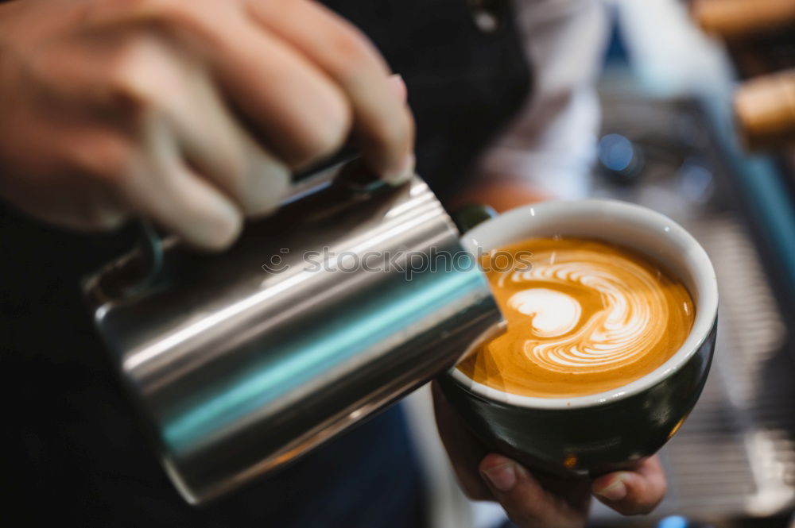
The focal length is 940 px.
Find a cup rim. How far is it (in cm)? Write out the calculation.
Position in the image: (655, 375)
Edge pixels: (457, 382), (705, 253)
Apparent size = √((705 − 457)² + (382 − 253)²) = 280 px
Physical size ≈ 9.3 cm
Distance from the camera = focal length × physical size / apparent size = 940 × 9.3 / 280 = 31.2 cm
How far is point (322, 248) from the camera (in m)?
0.274
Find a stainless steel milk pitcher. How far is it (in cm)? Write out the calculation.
Position in the image: (288, 327)
Edge pixels: (129, 394), (463, 251)
Apparent size = √((463 − 129)² + (394 − 251)²) = 363 px
Physical size ≈ 10.3 cm
Distance from the camera = focal length × physical size / apparent size = 940 × 10.3 / 363 = 26.7 cm
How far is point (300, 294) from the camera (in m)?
0.266
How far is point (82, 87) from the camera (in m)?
0.236
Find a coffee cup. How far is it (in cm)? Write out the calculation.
Position in the image: (620, 406)
Edge pixels: (556, 471), (641, 209)
Apparent size = √((641 − 556)² + (471 − 209)²) = 275 px
Physical size ≈ 9.0 cm
Distance from the camera = focal length × physical size / apparent size = 940 × 9.0 / 275 = 30.8 cm
